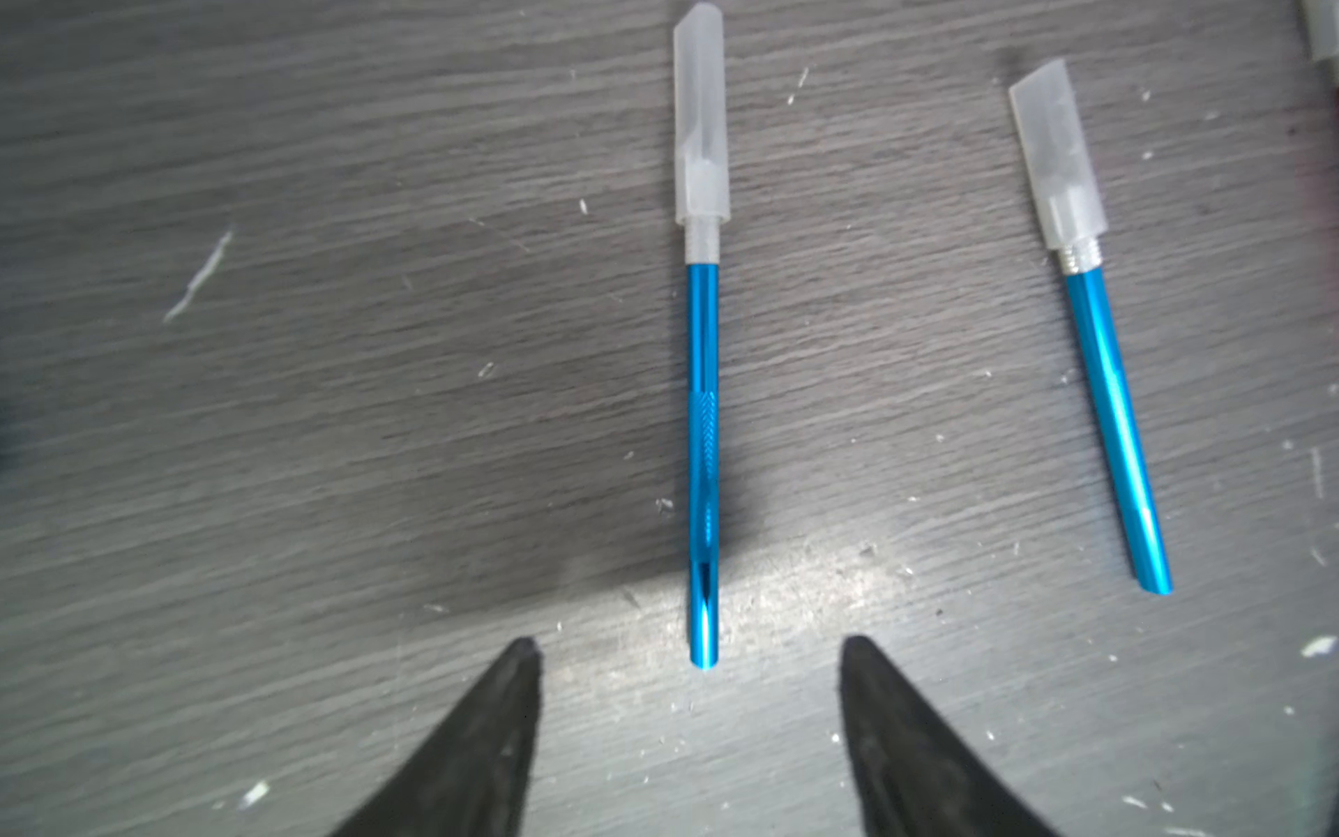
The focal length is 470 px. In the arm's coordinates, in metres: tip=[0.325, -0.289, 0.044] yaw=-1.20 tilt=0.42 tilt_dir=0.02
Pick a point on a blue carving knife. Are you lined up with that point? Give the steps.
Blue carving knife: at (702, 465)
Where the gripper would land: (667, 605)
Gap right in the picture ≈ 0.008 m
Gap up in the picture ≈ 0.034 m
Picture right, in the arm's axes = (cos(yaw), sin(yaw)) = (cos(-1.20), sin(-1.20)) = (0.362, -0.932)
Picture up, in the arm's axes = (-sin(yaw), cos(yaw)) = (0.932, 0.362)
Move = gap right * picture right + gap up * picture up = 0.008 * (0.362, -0.932) + 0.034 * (0.932, 0.362) = (0.035, 0.005) m
New position = tip + move = (0.325, -0.289) + (0.035, 0.005) = (0.360, -0.284) m
Length of the move = sqrt(0.035^2 + 0.005^2) = 0.035 m
Lined up (within 0.02 m)? 0.035 >= 0.02, so no
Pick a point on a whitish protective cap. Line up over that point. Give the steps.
Whitish protective cap: at (702, 116)
Where the gripper would land: (667, 605)
Gap right in the picture ≈ 0.008 m
Gap up in the picture ≈ 0.109 m
Picture right, in the arm's axes = (cos(yaw), sin(yaw)) = (cos(-1.20), sin(-1.20)) = (0.362, -0.932)
Picture up, in the arm's axes = (-sin(yaw), cos(yaw)) = (0.932, 0.362)
Move = gap right * picture right + gap up * picture up = 0.008 * (0.362, -0.932) + 0.109 * (0.932, 0.362) = (0.104, 0.032) m
New position = tip + move = (0.325, -0.289) + (0.104, 0.032) = (0.429, -0.257) m
Length of the move = sqrt(0.104^2 + 0.032^2) = 0.109 m
Already lined up (within 0.02 m)? 0.109 >= 0.02, so no
